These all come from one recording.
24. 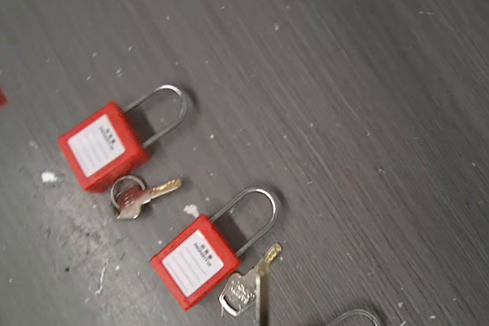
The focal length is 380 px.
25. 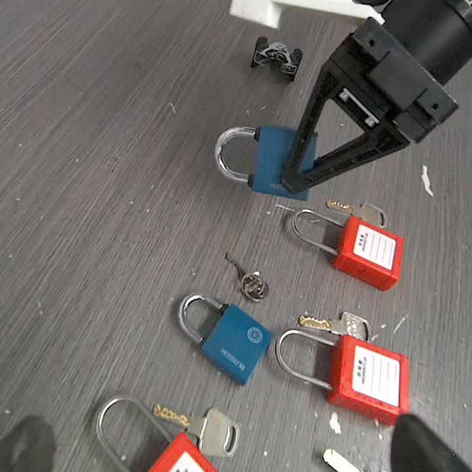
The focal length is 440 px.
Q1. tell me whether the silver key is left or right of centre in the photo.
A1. right

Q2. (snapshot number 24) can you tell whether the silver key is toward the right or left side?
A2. left

